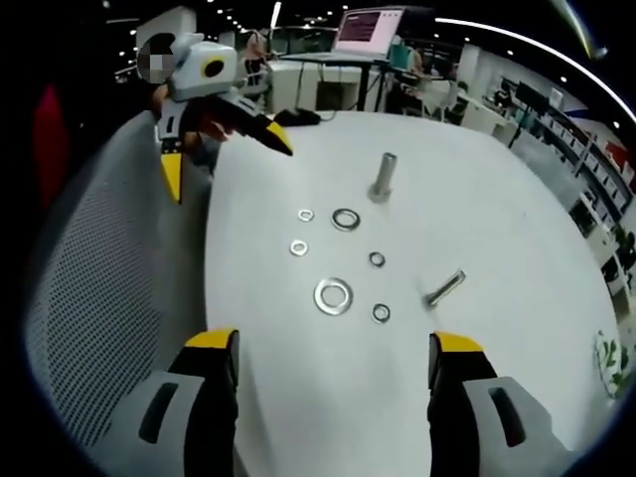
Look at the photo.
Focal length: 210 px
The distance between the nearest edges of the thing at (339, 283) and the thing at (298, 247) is 3.6 centimetres.
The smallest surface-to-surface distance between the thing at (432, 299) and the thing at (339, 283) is 7.5 centimetres.
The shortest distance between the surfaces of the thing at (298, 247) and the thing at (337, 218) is 4.4 centimetres.
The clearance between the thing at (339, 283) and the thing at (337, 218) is 6.4 centimetres.
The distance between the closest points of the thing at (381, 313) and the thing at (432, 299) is 4.2 centimetres.
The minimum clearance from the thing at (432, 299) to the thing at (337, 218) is 11.1 centimetres.
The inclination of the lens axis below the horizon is 51 degrees.
